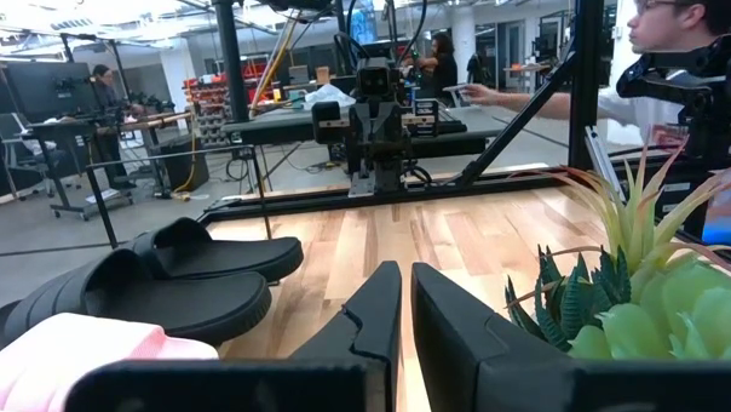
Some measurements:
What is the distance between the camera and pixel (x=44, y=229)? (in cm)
It's about 307.7 centimetres away.
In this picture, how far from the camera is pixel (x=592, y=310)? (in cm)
Looks like 16.1 centimetres.
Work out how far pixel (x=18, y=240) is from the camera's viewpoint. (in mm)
Around 2948 millimetres.
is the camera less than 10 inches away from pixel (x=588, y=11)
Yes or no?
No
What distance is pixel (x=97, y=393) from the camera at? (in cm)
The depth is 3.6 centimetres.
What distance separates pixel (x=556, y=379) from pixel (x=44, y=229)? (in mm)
I get 3973 millimetres.
